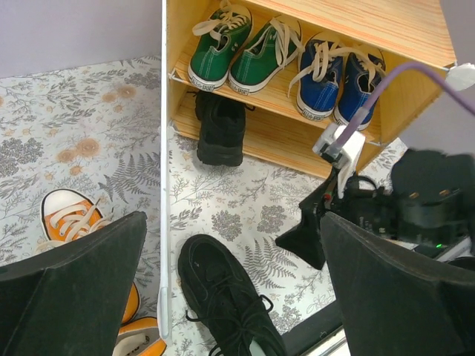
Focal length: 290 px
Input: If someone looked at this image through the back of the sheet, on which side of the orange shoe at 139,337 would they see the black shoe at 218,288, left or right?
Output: left
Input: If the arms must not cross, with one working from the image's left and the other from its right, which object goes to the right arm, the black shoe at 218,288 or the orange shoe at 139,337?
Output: the black shoe
